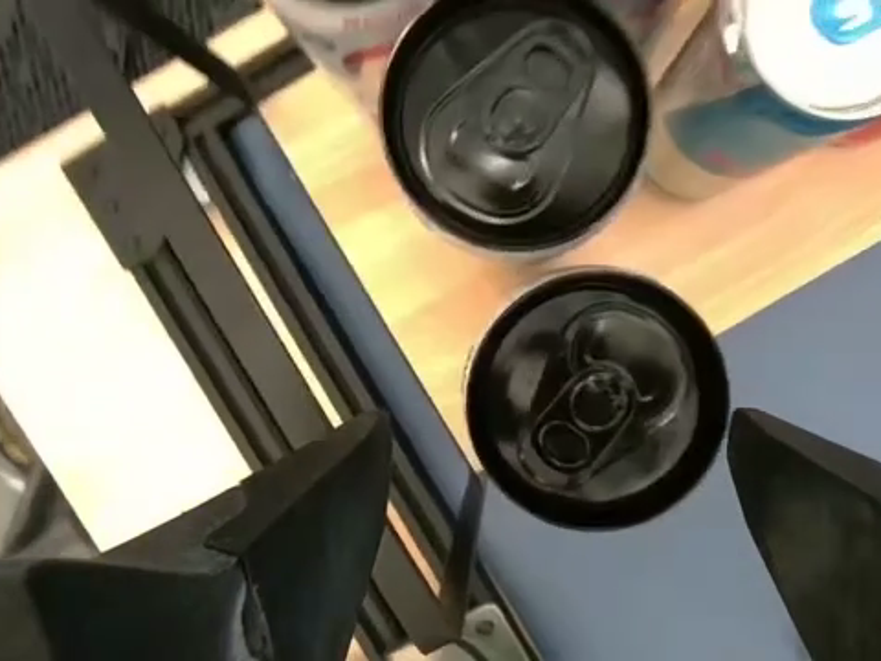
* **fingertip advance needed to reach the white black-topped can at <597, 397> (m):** 0.016
